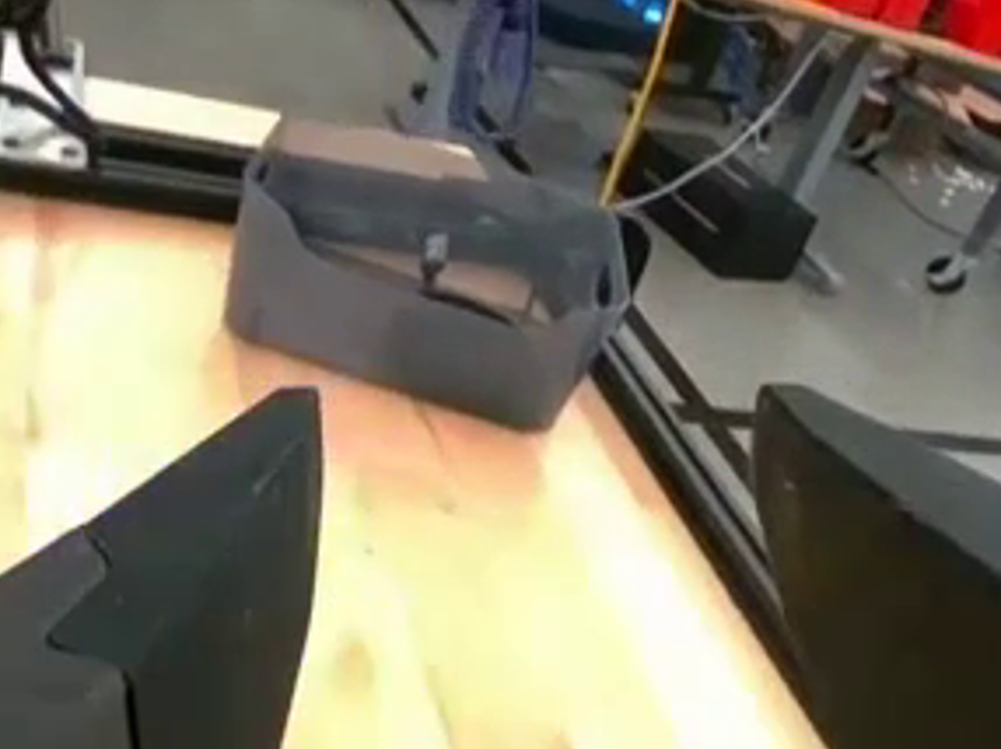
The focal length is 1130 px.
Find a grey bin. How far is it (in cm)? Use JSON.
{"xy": [407, 218], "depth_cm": 59.5}
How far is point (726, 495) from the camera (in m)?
0.529
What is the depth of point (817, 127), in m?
3.354
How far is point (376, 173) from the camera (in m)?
0.587
